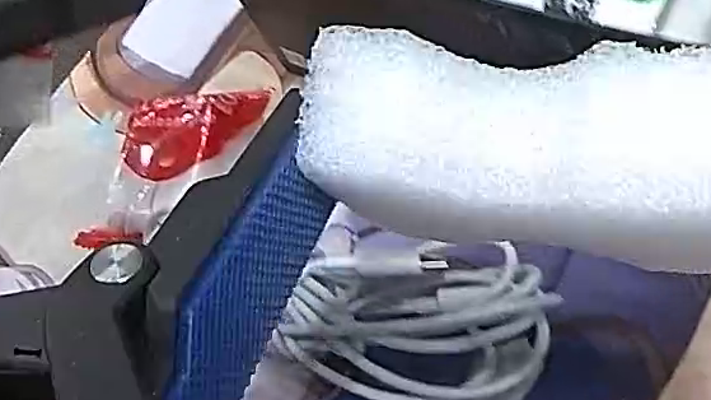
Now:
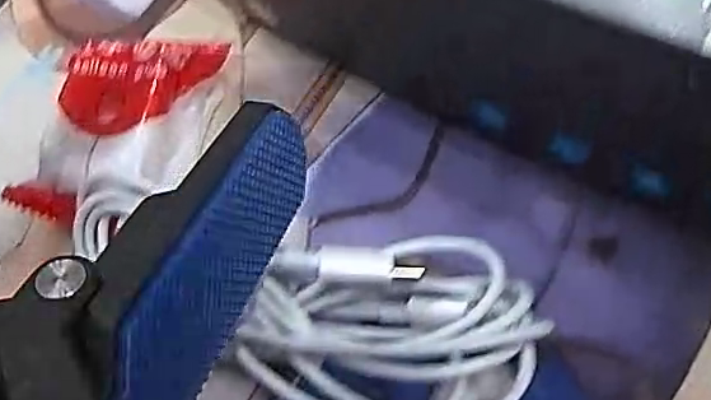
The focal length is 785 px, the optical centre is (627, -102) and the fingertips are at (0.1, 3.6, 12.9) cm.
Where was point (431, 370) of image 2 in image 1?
[455, 343]
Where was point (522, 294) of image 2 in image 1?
[532, 274]
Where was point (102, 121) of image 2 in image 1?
[161, 167]
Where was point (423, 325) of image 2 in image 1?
[449, 309]
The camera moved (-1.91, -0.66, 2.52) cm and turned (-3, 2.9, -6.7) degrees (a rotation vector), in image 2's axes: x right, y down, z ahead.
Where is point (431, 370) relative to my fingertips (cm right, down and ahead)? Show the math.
Same point in image 1: (455, 343)
Lens distortion: too large to triangulate
Depth by eye ≈ 14.5 cm
Right of the camera ≈ -4.3 cm
Down from the camera ≈ 10.3 cm
From the fingertips = (right, down, depth) - fingertips = (-4.3, 10.3, 14.5) - (0.1, 3.6, 12.9) = (-4.4, 6.7, 1.6) cm
If I closed now, would that point be between the fingertips? no
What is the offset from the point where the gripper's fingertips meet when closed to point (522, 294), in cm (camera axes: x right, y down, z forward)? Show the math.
Same point in image 1: (532, 274)
Lens distortion: noticeable, but triangulation still works here
Corrected for the turn = (532, 274) rotated by (3, -2.9, 6.7) degrees = (454, 212)
Disparity in y = 212 - 294 = -82 px
Pixels from centre = 212 - (-102) = 314 px
Depth = (focal length × move down - pixels from centre × move ahead) / disparity = (785 × (-0.66) - 314 × 2.52) / (-82) = (-518.1 - 791.28) / (-82) = -1309.38 / (-82) = 16.0 cm
Right of the camera ≈ -2.4 cm
Down from the camera ≈ 9.0 cm
From the fingertips = (right, down, depth) - fingertips = (-2.4, 9.0, 16.0) - (0.1, 3.6, 12.9) = (-2.5, 5.4, 3.1) cm
If I closed now, would that point be between the fingertips? no
